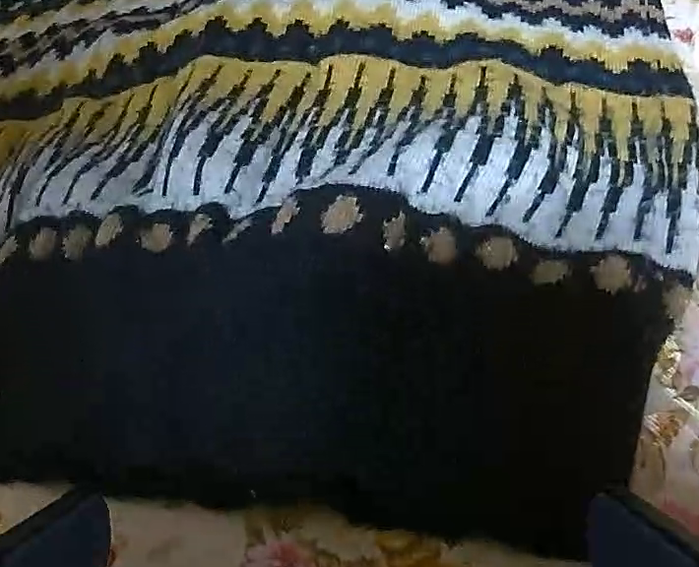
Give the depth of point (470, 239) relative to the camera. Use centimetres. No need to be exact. Estimated at 19 cm.
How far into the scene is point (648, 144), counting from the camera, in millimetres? Maybe 221 mm.
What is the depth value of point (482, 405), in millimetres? It's 160 mm away.
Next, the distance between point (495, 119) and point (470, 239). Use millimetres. Roughly 49 mm in a straight line.
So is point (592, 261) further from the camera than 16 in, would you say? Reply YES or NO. NO.
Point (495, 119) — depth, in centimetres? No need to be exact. 22 cm, roughly.
